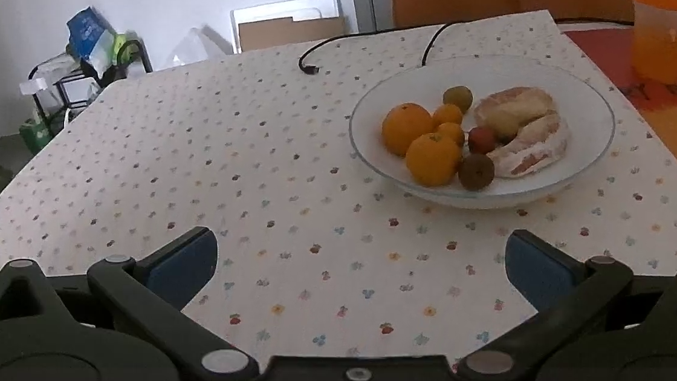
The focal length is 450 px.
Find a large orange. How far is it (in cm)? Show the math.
Location: (407, 121)
Edges: (385, 144), (424, 108)
Apparent span = sqrt((424 - 385)**2 + (144 - 108)**2) = 53 px
Real span ~ 4.1 cm
Depth = focal length * real span / apparent span = 450 * 4.1 / 53 = 34.8 cm
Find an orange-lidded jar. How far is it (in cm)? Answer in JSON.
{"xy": [673, 6], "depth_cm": 34.8}
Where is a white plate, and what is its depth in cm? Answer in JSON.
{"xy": [586, 110], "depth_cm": 32.5}
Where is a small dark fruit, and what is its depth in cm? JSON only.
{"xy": [474, 173], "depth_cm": 29.3}
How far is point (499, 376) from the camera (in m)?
0.053
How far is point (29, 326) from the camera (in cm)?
5.3
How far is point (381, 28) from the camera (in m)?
1.784
